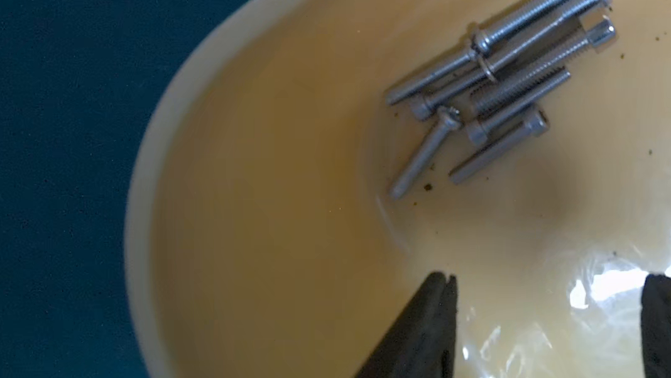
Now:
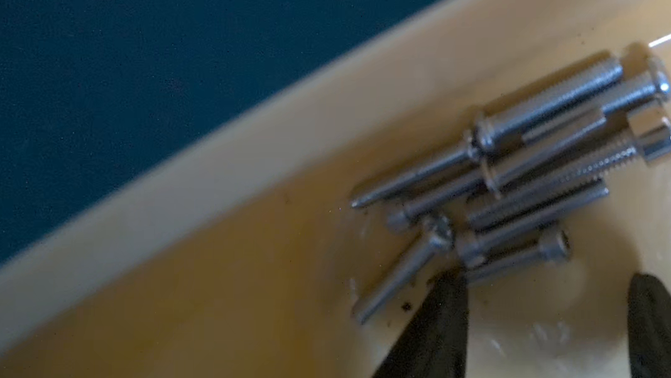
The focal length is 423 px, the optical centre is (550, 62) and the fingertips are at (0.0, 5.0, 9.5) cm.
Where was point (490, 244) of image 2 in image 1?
[490, 127]
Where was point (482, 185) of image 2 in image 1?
[481, 79]
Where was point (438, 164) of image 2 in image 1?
[449, 66]
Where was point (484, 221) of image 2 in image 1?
[485, 109]
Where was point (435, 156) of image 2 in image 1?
[446, 60]
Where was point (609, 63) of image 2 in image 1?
out of view
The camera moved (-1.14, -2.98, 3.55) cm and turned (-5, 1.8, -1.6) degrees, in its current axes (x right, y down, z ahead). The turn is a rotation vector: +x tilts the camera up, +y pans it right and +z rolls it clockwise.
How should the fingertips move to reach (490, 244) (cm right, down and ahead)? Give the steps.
Match in image 1: (490, 127)
Lens distortion: small
Without the rotation = (490, 127) rotated by (5, -1.8, 1.6) degrees = (476, 88)
Disparity in y = 88 − 244 = -156 px
Pixels from centre = 88 − 62 = 26 px
Depth = (focal length × move down − pixels from centre × move ahead) / disparity = (423 × (-2.98) − 26 × 3.55) / (-156) = (-1260.54 − 92.3) / (-156) = -1352.84 / (-156) = 8.7 cm
Right of the camera ≈ -1.2 cm
Down from the camera ≈ 3.5 cm
From the fingertips = (right, down, depth) − fingertips = (-1.2, 3.5, 8.7) − (0.0, 5.0, 9.5) = (-1.2, -1.5, -0.8) cm
Would closing now pinch that exact spot? maybe
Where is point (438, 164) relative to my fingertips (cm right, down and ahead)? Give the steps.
Match in image 1: (449, 66)
Lens distortion: small
Without the rotation = (449, 66) rotated by (5, -1.8, 1.6) degrees = (435, 26)
Disparity in y = 26 − 164 = -138 px
Pixels from centre = 26 − 62 = -36 px
Depth = (focal length × move down − pixels from centre × move ahead) / disparity = (423 × (-2.98) − (-36) × 3.55) / (-138) = (-1260.54 − (-127.8)) / (-138) = -1132.74 / (-138) = 8.2 cm
Right of the camera ≈ -2.2 cm
Down from the camera ≈ 1.8 cm
From the fingertips = (right, down, depth) − fingertips = (-2.2, 1.8, 8.2) − (0.0, 5.0, 9.5) = (-2.2, -3.2, -1.3) cm
Would closing now pinch that exact spot? no
